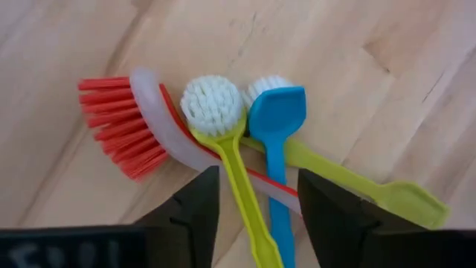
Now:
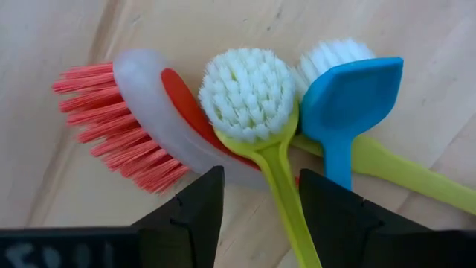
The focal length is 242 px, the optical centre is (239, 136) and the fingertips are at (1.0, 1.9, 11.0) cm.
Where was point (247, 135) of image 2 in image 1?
[211, 130]
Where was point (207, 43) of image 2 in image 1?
[190, 67]
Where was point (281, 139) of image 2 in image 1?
[233, 135]
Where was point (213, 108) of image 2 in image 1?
[189, 110]
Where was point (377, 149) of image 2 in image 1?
[302, 148]
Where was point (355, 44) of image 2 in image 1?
[280, 77]
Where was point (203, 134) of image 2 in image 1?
[182, 128]
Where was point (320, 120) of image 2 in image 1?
[261, 125]
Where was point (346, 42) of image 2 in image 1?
[275, 76]
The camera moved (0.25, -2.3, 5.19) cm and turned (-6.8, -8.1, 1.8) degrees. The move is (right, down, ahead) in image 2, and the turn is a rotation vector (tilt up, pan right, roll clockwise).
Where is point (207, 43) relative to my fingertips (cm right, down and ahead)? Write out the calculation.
Same point in image 1: (190, 67)
Lens distortion: small
Without the rotation = (190, 67) rotated by (6.8, 8.1, -1.8) degrees = (221, 37)
Parallax in x = 221 - 207 = 14 px
Pixels from centre = 221 - 239 = -18 px
Depth = (focal length * move right - pixels from centre * move ahead) / parallax = (242 * 0.25 - (-18) * 5.19) / 14 = (60.5 - (-93.42)) / 14 = 153.92 / 14 = 11.0 cm
Right of the camera = (x - centre x) * depth / focal length = (207 - 239) * 11.0 / 242 = -1.5 cm
Down from the camera = (y - centre y) * depth / focal length = (43 - 136) * 11.0 / 242 = -4.2 cm
From the fingertips = (right, down, depth) - fingertips = (-1.5, -4.2, 11.0) - (1.0, 1.9, 11.0) = (-2.5, -6.1, 0.0) cm
Between the fingers? no
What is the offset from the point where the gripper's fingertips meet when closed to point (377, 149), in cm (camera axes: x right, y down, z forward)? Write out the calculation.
Same point in image 1: (302, 148)
Lens distortion: small
Without the rotation = (302, 148) rotated by (6.8, 8.1, -1.8) degrees = (340, 116)
Parallax in x = 340 - 377 = -37 px
Pixels from centre = 340 - 239 = 101 px
Depth = (focal length * move right - pixels from centre * move ahead) / parallax = (242 * 0.25 - 101 * 5.19) / (-37) = (60.5 - 524.19) / (-37) = -463.69 / (-37) = 12.5 cm
Right of the camera = (x - centre x) * depth / focal length = (377 - 239) * 12.5 / 242 = 7.1 cm
Down from the camera = (y - centre y) * depth / focal length = (149 - 136) * 12.5 / 242 = 0.7 cm
From the fingertips = (right, down, depth) - fingertips = (7.1, 0.7, 12.5) - (1.0, 1.9, 11.0) = (6.1, -1.2, 1.5) cm
Between the fingers? no
